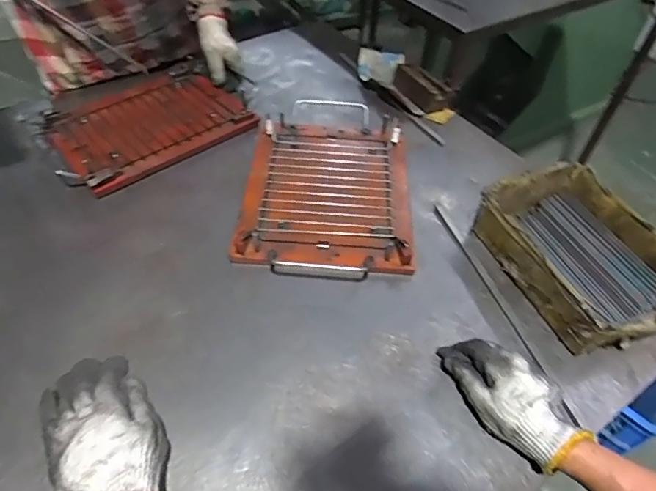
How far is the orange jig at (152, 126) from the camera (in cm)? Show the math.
Edge pixels: (57, 175), (235, 94)
Actual size ≈ 34.0 cm
Size in the image = √((235 − 57)² + (175 − 94)²) = 196 px
Focal length ≈ 460 px
Distance = focal length × actual size / size in the image = 460 × 34.0 / 196 = 79.8 cm
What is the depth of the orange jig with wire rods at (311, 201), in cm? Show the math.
Edge pixels: (229, 251), (414, 251)
Actual size ≈ 28.5 cm
Size in the image = 414 − 229 = 185 px
Distance = focal length × actual size / size in the image = 460 × 28.5 / 185 = 70.9 cm
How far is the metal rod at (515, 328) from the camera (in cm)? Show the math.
Edge pixels: (436, 204), (578, 422)
Actual size ≈ 33.9 cm
Size in the image = √((578 − 436)² + (422 − 204)²) = 260 px
Distance = focal length × actual size / size in the image = 460 × 33.9 / 260 = 60.0 cm
